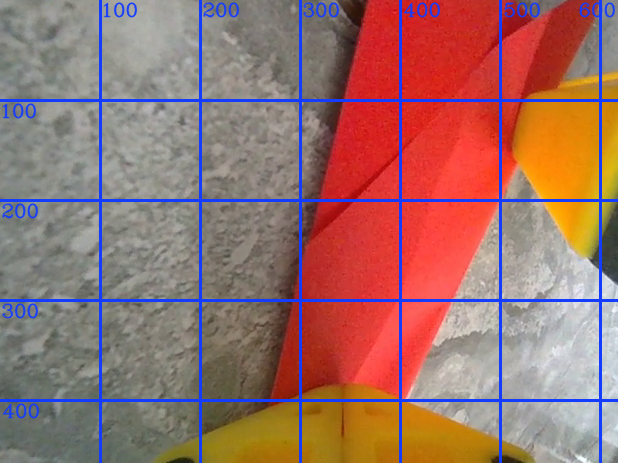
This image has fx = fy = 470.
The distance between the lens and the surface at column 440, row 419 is 72 mm.
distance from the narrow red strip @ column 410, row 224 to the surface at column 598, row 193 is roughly 36 mm
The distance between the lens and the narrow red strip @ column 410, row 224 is 94 mm.
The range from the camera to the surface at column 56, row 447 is 61 mm.
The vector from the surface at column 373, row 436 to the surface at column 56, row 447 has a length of 43 mm.
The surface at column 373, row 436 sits 68 mm from the camera.
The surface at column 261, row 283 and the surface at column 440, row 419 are 36 mm apart.
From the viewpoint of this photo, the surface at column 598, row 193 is 86 mm away.
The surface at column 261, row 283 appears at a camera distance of 77 mm.
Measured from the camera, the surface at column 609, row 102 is 82 mm away.
